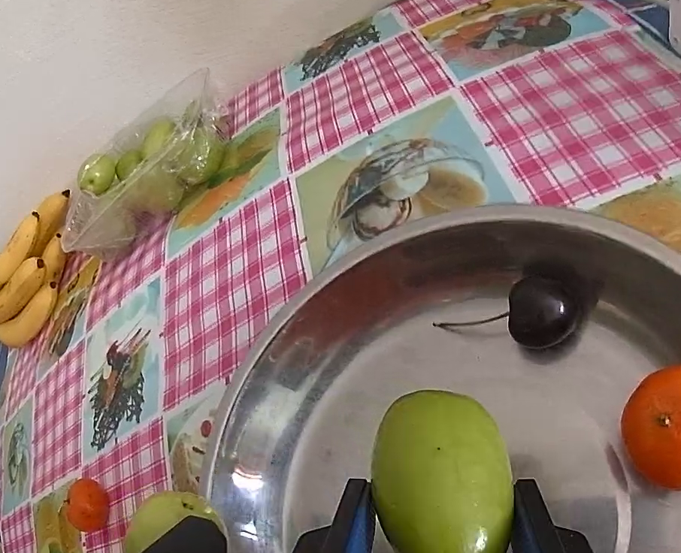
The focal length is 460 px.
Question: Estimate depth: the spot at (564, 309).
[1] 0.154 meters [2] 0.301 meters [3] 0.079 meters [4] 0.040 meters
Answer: [1]

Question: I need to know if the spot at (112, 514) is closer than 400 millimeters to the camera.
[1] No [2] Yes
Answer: [2]

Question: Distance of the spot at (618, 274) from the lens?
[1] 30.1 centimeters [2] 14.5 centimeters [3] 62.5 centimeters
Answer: [2]

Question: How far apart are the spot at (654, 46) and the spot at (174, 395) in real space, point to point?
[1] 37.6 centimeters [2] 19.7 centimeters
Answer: [1]

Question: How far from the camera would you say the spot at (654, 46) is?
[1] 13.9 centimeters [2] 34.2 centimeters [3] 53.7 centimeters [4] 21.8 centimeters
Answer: [4]

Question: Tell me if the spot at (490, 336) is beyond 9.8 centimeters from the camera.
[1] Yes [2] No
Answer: [1]

